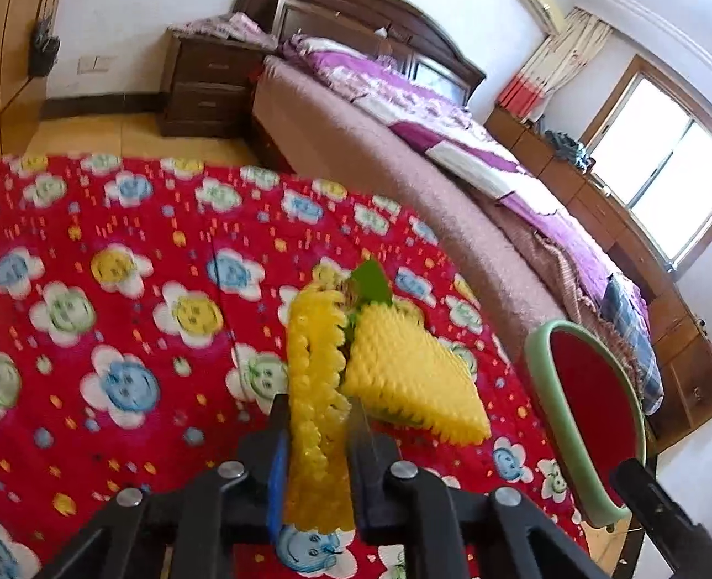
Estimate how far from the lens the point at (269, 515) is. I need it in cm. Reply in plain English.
The point at (269, 515) lies at roughly 6.1 cm from the camera.
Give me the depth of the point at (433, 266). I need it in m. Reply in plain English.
In camera coordinates, the point at (433, 266) has a depth of 0.322 m.
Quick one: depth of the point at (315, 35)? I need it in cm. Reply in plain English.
The camera is separated from the point at (315, 35) by 145.6 cm.
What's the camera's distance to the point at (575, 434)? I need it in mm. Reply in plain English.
Relative to the camera, the point at (575, 434) sits at a depth of 214 mm.
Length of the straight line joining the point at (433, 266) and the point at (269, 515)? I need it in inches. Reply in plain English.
The straight-line distance between the point at (433, 266) and the point at (269, 515) is 11.3 in.
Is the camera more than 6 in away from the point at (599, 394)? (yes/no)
Yes.
